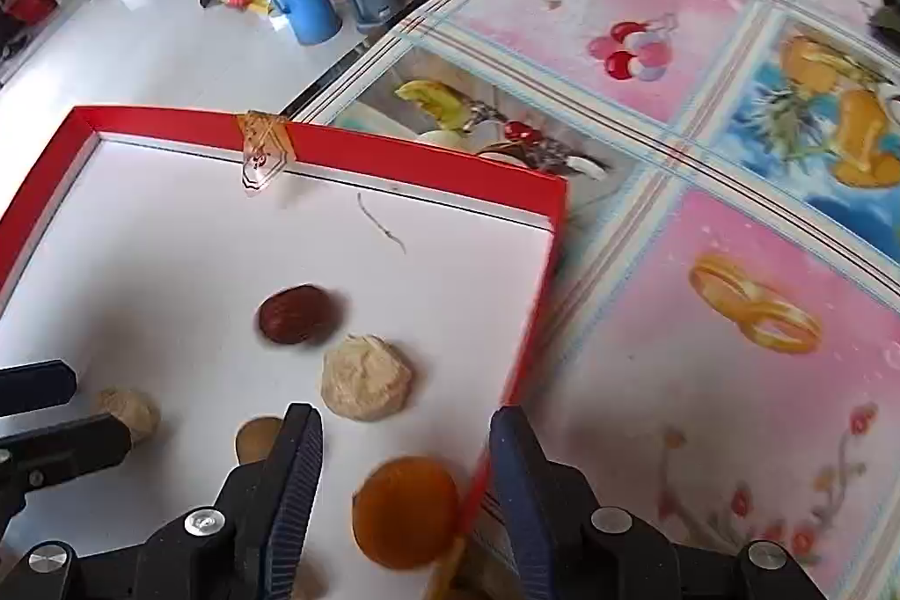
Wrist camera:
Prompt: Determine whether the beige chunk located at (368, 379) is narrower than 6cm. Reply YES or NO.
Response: YES

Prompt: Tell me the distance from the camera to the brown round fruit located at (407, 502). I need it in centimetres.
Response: Approximately 13.1cm.

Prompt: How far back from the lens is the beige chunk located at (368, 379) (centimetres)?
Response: Maybe 16.0cm.

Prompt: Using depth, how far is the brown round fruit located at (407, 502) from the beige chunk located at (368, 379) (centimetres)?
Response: I get 4.2cm.

